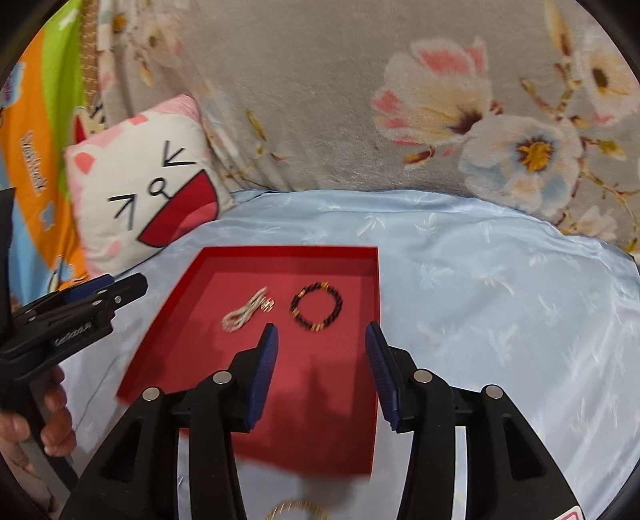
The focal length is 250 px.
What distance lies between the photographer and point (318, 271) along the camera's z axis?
323mm

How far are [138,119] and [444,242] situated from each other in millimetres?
631

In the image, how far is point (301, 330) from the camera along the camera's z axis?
0.878 ft

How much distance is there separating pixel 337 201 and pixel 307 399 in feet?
1.047

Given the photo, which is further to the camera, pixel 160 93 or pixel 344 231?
pixel 160 93

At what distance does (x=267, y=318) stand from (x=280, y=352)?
0.165ft

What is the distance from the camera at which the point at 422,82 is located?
24.3cm

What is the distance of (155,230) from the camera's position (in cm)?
38.5

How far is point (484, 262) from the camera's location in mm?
282

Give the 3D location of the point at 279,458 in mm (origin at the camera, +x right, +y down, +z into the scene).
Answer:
(-37, 163, 166)

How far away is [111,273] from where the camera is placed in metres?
0.361

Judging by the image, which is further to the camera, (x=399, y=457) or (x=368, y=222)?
(x=368, y=222)

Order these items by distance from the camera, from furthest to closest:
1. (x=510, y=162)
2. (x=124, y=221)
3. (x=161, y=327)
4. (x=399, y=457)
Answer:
1. (x=124, y=221)
2. (x=510, y=162)
3. (x=161, y=327)
4. (x=399, y=457)

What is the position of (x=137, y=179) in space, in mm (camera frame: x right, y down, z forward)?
(-340, -166, 344)

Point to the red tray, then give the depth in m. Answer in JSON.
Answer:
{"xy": [168, 316], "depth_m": 0.254}

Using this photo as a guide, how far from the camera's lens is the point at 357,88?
0.288m

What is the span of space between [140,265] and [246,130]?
342 mm

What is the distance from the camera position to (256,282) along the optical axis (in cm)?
33.1
